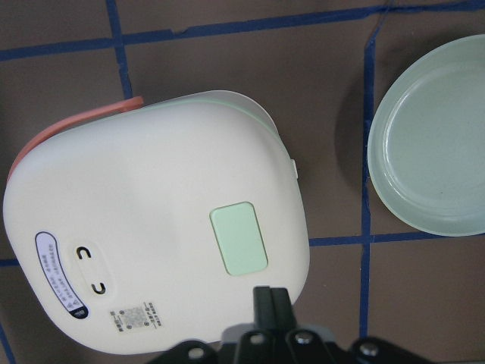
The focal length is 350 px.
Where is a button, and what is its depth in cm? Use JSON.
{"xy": [235, 221], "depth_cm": 20.8}
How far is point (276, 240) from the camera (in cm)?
21.5
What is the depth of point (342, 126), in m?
0.37
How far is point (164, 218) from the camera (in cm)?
20.9
